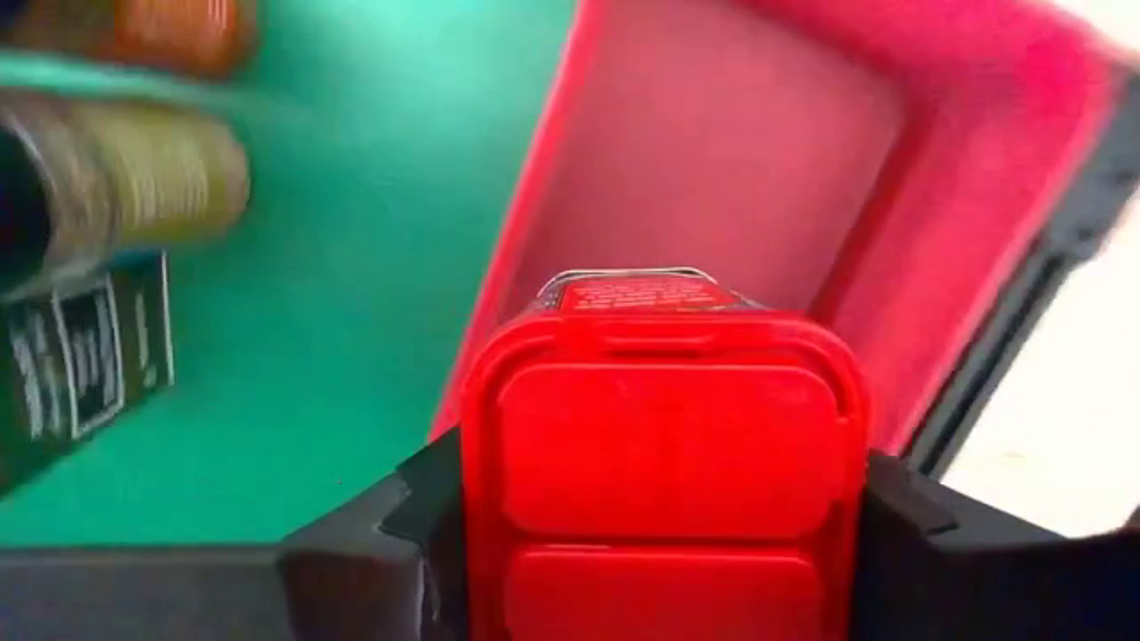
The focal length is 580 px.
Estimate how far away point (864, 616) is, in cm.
7.1
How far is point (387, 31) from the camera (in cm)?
19.1
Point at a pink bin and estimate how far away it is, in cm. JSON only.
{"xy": [750, 161], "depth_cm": 21.0}
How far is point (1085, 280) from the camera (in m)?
0.232
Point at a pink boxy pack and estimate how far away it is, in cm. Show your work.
Location: (663, 447)
Endpoints: (462, 454), (864, 454)
Apparent span = 864 − 462 = 402 px
Real span ≈ 4.7 cm
Depth = focal length × real span ÷ apparent span = 580 × 4.7 ÷ 402 = 6.8 cm
